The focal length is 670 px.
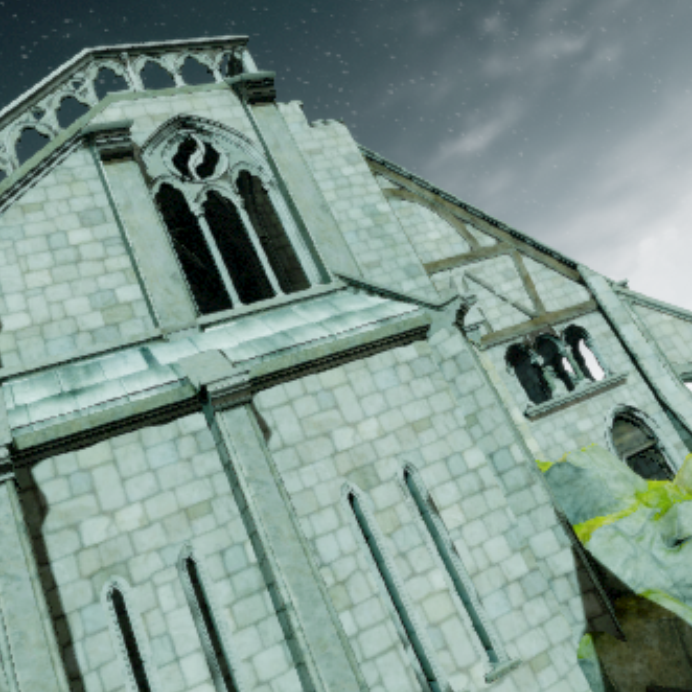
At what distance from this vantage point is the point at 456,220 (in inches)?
731

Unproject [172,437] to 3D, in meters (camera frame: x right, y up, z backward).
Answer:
(-2.46, -1.28, -9.45)

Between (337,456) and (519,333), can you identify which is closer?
(337,456)

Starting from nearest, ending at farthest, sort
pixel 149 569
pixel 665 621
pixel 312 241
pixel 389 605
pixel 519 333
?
pixel 149 569 → pixel 389 605 → pixel 665 621 → pixel 312 241 → pixel 519 333

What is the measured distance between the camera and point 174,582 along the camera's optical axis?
8.66 m

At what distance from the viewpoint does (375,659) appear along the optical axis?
898 cm

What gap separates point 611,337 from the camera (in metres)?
18.3

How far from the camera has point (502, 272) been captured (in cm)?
1824

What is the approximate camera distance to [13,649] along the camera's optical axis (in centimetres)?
739

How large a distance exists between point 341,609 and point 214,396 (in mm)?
3331

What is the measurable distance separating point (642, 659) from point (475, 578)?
8.04 feet

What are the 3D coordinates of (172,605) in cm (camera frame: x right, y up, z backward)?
(-220, -325, -854)

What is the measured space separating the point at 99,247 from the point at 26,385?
9.81 feet

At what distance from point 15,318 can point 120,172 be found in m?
3.21

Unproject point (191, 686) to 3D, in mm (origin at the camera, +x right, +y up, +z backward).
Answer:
(-1880, -4097, -8222)

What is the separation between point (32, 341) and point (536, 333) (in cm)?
1223

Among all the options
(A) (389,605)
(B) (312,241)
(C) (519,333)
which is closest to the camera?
(A) (389,605)

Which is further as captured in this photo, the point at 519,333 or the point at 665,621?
the point at 519,333

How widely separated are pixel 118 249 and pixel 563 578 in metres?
8.94

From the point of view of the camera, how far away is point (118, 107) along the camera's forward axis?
12698 mm

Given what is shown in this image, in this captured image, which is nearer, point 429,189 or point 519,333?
point 519,333

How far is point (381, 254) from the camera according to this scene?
651 inches

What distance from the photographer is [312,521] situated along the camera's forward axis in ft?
31.2
